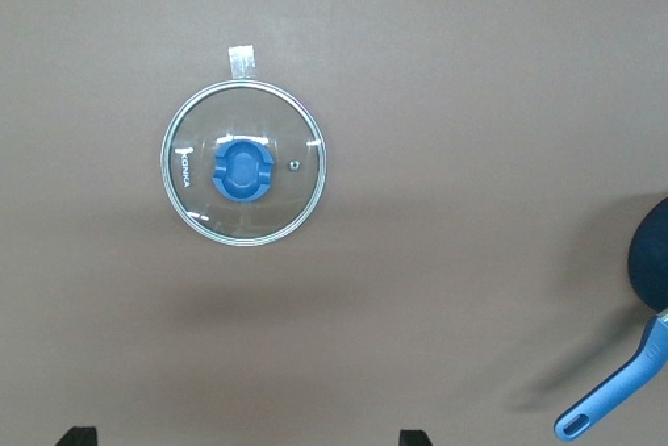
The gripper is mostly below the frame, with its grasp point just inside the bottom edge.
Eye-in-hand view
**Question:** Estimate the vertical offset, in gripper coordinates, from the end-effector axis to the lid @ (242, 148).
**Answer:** up by 5.0 inches

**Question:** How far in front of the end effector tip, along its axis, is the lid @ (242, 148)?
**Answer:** 13.1 inches

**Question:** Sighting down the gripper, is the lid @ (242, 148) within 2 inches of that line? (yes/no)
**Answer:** no

